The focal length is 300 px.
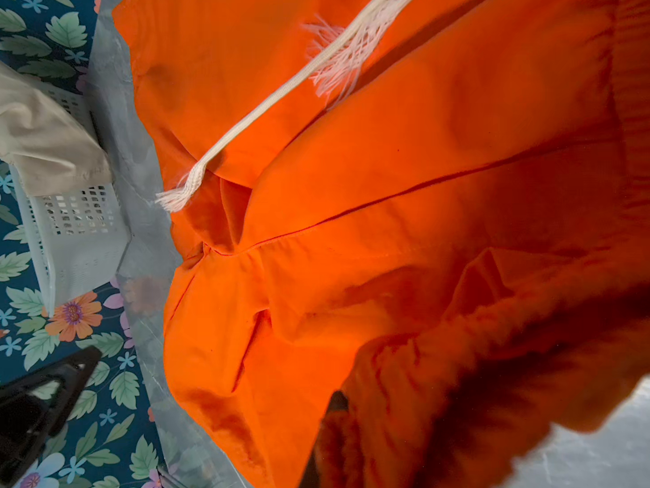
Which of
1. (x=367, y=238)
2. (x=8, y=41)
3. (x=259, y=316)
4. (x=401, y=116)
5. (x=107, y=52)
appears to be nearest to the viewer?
(x=401, y=116)

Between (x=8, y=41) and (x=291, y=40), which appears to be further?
(x=8, y=41)

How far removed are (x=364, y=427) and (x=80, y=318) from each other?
0.82 metres

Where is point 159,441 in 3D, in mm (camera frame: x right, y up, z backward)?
(-363, -411, -734)

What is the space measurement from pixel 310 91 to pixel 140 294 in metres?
0.54

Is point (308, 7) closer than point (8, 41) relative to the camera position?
Yes

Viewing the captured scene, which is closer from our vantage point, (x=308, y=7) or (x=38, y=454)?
(x=308, y=7)

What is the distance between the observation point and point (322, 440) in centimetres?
7.3

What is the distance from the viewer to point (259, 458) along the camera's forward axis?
0.28 m

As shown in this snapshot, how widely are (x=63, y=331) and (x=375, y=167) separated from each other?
799 millimetres

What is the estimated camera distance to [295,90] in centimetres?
18.1

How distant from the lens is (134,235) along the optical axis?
538 millimetres

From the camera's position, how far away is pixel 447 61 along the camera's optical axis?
0.11 metres

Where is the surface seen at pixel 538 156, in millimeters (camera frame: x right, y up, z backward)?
(83, 32, -106)

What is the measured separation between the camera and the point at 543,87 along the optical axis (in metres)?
0.10

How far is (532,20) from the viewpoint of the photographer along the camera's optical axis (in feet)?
0.31

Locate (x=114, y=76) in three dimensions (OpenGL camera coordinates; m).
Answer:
(-0.302, 0.229, -0.468)

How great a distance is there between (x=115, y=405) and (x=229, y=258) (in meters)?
0.67

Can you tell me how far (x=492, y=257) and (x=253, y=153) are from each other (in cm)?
16.9

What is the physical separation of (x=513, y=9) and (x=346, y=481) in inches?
5.63

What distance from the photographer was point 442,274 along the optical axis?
13.7 cm

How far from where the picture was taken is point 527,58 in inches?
3.87

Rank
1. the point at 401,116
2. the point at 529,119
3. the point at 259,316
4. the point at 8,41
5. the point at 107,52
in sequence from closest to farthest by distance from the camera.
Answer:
1. the point at 529,119
2. the point at 401,116
3. the point at 259,316
4. the point at 107,52
5. the point at 8,41
